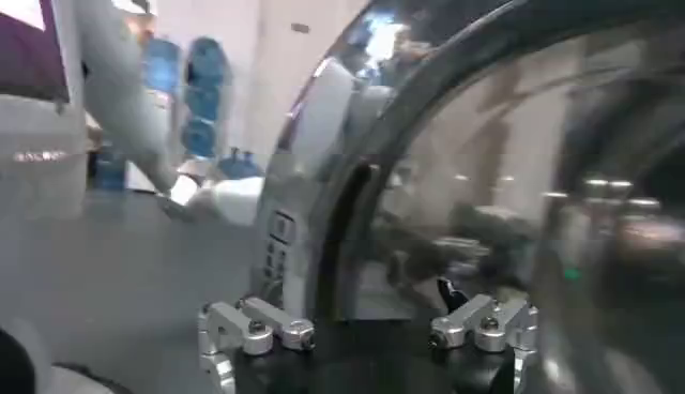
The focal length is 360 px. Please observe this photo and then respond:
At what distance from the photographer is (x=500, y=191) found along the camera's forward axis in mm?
211

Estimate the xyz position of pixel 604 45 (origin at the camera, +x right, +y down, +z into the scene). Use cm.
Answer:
(13.0, -8.0, 17.6)

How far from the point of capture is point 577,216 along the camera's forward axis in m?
0.208

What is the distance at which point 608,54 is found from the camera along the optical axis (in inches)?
6.98

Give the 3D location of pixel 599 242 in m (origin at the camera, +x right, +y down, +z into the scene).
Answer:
(0.151, 0.023, 0.209)

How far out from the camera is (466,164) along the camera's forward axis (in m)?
0.210

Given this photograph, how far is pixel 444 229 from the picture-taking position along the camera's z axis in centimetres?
21.7

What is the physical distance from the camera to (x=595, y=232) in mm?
208

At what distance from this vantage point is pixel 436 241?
0.215 m

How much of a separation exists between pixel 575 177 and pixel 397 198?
10.3cm

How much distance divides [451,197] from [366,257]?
0.063 metres

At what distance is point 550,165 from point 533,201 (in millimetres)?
23

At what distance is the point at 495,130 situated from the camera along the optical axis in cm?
20.3

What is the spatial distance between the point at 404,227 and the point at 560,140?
10.1 cm
